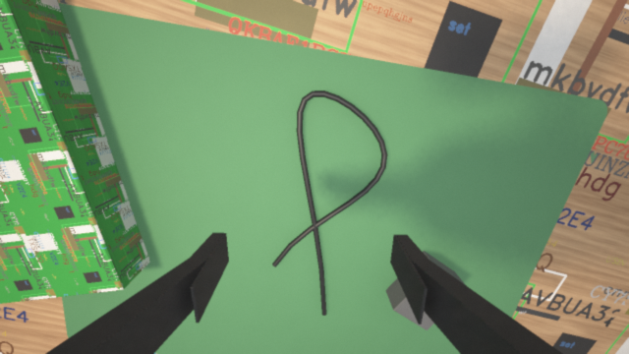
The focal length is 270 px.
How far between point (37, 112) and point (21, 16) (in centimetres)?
5.1

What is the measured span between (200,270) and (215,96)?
13.8 cm

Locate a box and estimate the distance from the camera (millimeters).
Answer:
[56,169], 165 millimeters

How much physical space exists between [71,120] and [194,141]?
7.1 centimetres

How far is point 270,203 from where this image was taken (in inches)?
8.38

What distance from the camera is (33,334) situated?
0.815 ft

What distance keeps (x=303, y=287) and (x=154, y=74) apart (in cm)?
20.5

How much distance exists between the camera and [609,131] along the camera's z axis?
7.91 inches

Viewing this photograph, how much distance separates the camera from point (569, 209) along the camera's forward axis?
0.721 ft

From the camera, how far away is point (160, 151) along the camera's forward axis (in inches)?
7.85

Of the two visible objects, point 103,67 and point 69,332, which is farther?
point 69,332

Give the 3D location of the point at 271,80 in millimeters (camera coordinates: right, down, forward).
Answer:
(-30, -68, 186)

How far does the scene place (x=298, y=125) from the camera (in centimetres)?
19.1

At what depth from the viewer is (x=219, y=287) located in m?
0.236

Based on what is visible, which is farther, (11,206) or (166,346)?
(166,346)

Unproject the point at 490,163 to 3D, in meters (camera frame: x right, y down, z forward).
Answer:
(0.137, -0.010, 0.206)

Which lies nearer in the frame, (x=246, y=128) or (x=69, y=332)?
(x=246, y=128)

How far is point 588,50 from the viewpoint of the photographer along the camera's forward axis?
0.603 feet
